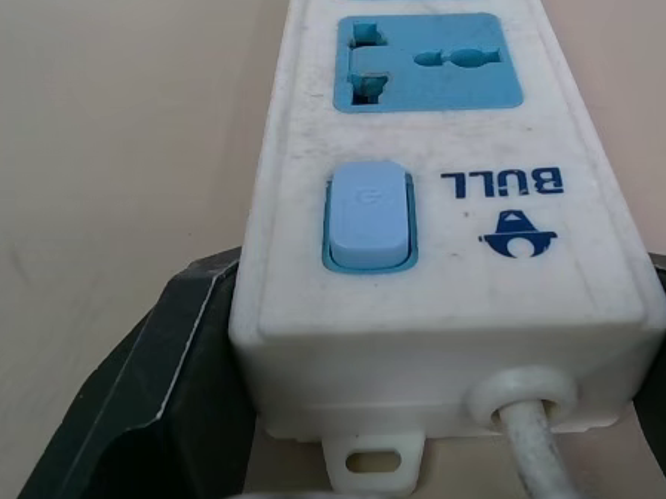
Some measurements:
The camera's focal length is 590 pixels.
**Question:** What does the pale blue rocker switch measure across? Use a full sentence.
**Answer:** To fit around the pale blue rocker switch, the fingers should spread 11 mm.

